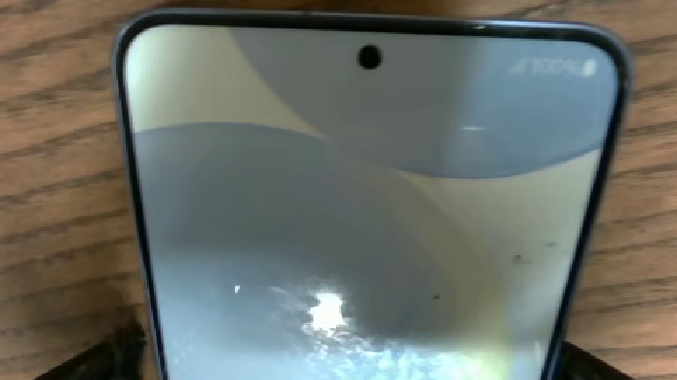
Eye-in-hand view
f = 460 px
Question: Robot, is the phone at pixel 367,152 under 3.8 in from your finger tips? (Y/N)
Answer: Y

